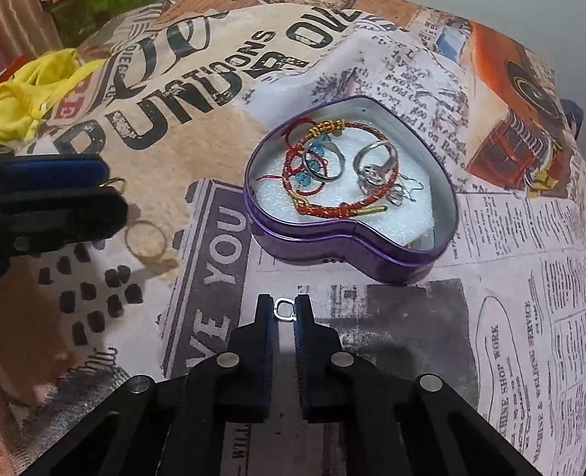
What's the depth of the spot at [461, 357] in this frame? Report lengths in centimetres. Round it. Maybe 11 centimetres.
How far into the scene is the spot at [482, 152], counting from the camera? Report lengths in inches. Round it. Roughly 7 inches from the viewpoint.
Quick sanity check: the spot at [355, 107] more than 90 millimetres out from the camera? yes
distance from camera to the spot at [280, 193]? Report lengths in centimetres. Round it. I'd say 13 centimetres.
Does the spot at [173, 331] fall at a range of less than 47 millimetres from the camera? no
